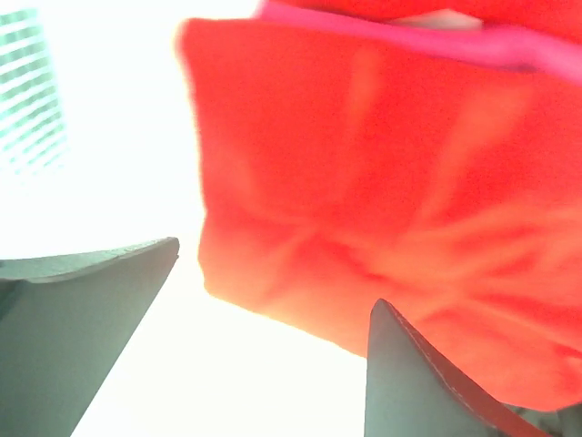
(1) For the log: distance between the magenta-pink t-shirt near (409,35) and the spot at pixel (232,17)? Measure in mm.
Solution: about 92 mm
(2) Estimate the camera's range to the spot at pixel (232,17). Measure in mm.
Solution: about 186 mm
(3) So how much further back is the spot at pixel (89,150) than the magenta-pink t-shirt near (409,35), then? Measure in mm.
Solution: about 101 mm
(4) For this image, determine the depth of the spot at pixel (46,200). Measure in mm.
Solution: about 316 mm
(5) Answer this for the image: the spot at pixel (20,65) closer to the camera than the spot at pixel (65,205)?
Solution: yes
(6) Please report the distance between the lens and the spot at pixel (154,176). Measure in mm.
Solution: about 280 mm
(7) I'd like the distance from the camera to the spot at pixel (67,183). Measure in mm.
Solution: about 301 mm
